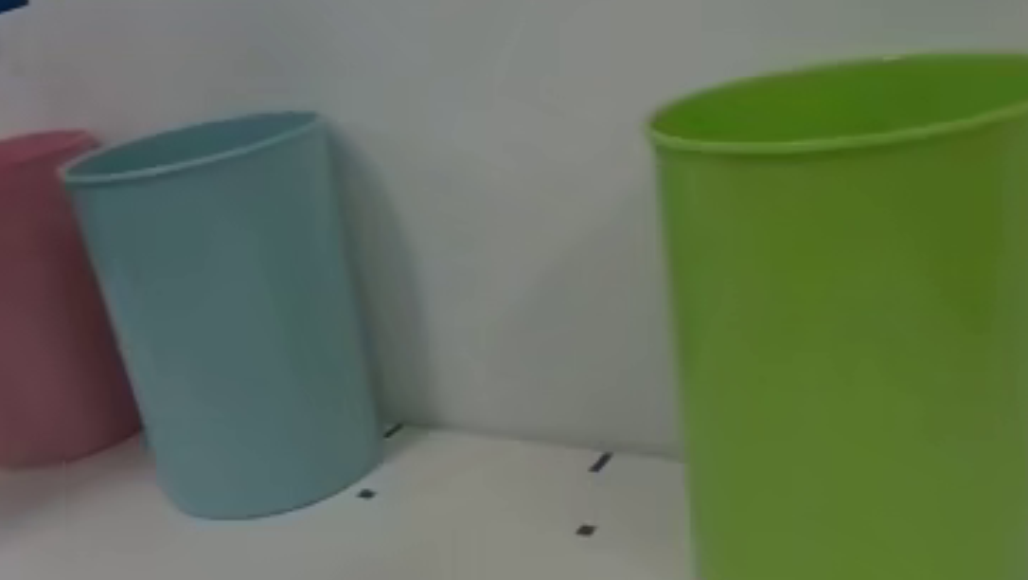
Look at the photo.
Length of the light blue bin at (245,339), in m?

approx. 0.253m

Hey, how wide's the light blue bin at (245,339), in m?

approx. 0.147m

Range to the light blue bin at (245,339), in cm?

approx. 62.5cm

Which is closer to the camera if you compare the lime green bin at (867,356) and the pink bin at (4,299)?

the lime green bin

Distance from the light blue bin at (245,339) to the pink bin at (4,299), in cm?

approx. 21.1cm

